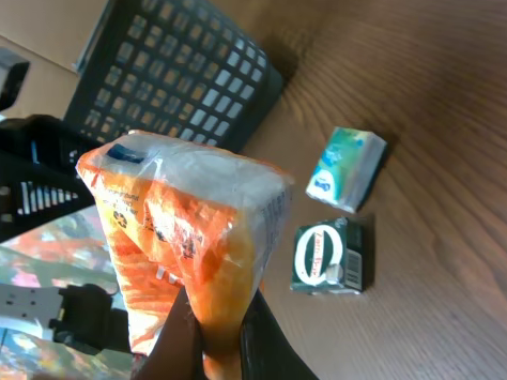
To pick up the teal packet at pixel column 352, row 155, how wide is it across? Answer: 0.05 metres
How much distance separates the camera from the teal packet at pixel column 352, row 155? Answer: 0.32 metres
